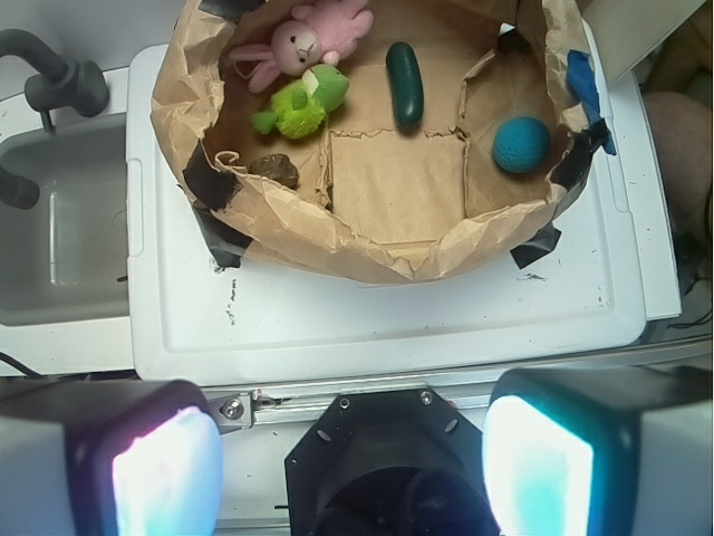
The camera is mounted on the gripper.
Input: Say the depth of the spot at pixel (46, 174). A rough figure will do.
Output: 348 millimetres
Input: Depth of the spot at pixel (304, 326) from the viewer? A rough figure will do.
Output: 300 millimetres
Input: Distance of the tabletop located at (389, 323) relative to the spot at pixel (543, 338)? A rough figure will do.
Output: 125 millimetres
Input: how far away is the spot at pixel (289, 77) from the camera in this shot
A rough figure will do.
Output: 302 millimetres
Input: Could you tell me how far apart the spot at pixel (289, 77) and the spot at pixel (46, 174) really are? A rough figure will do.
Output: 266 millimetres
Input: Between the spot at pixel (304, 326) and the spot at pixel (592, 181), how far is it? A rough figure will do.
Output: 275 millimetres
